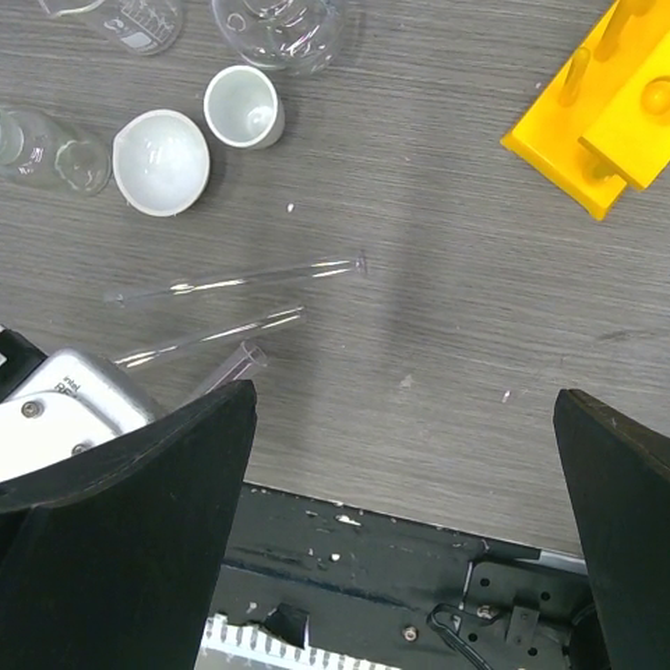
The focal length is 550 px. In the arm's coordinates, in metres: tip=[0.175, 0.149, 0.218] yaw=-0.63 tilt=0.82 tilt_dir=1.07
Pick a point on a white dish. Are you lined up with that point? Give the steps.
White dish: pixel (161, 152)
Where the gripper would land if it went straight down: (451, 343)
Error right in the picture ≈ -0.184 m
Error up in the picture ≈ 0.121 m
Picture right, in the arm's axes = (cos(yaw), sin(yaw)) = (cos(-0.63), sin(-0.63)) = (0.808, -0.589)
Picture up, in the arm's axes = (-sin(yaw), cos(yaw)) = (0.589, 0.808)
Move = error right · picture right + error up · picture up = -0.184 · (0.808, -0.589) + 0.121 · (0.589, 0.808) = (-0.077, 0.206) m
Goal = tip + move = (0.175, 0.149) + (-0.077, 0.206) = (0.098, 0.355) m
Distance to move = √((-0.077)² + 0.206²) = 0.220 m
Lined up (within 0.02 m)? 0.220 ≥ 0.02, so no
